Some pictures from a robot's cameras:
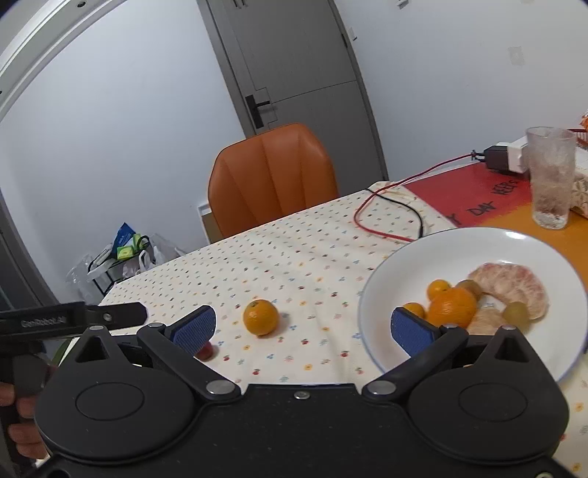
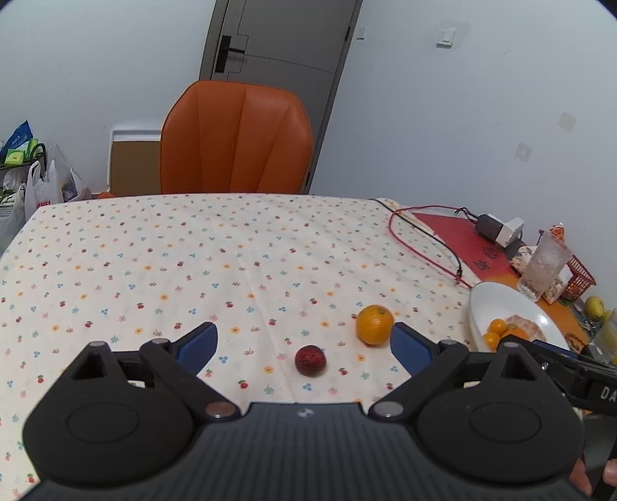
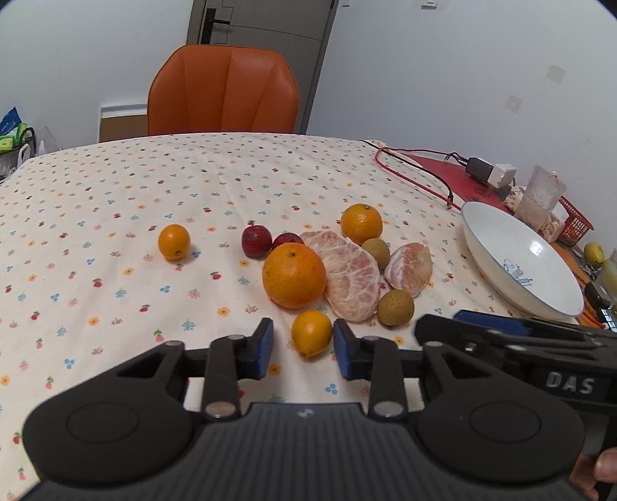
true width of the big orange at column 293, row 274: 4 cm
